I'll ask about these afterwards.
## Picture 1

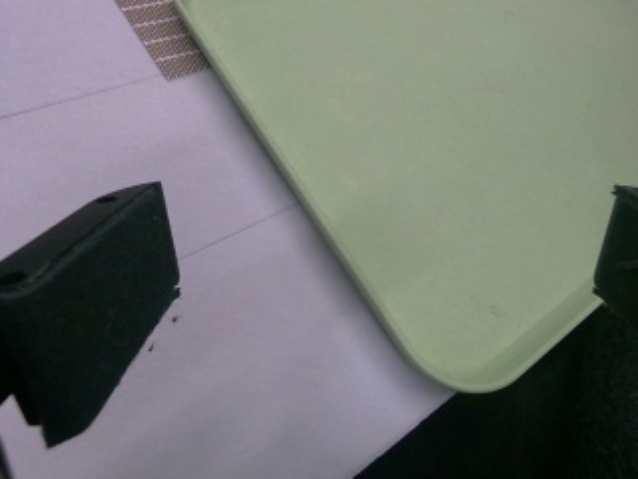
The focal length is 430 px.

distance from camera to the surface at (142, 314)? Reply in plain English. The camera is 8.1 cm from the surface at (142, 314).
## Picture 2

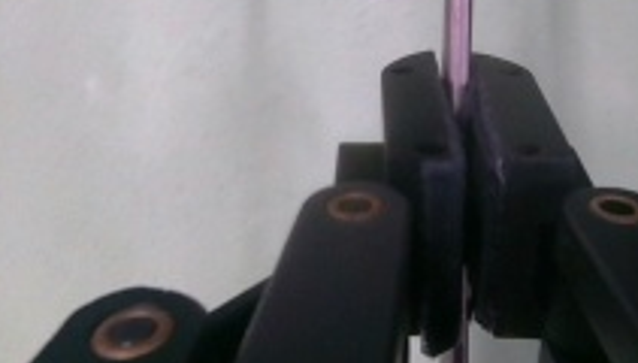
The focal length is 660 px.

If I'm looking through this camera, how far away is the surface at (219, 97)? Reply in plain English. 16.8 cm from the camera.
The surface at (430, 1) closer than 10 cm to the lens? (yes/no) No.
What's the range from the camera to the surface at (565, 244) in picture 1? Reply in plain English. About 21.2 cm.
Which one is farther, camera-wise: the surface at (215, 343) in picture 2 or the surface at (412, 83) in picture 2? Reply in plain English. Probably the surface at (412, 83) in picture 2.
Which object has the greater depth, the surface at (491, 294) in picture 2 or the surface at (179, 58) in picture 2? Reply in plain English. That's the surface at (179, 58) in picture 2.
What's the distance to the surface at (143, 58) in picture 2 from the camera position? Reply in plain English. It's 17.1 cm away.
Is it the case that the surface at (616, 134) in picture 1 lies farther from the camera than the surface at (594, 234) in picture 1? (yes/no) Yes.
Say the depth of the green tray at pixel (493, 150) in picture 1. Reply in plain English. 23.0 cm, roughly.
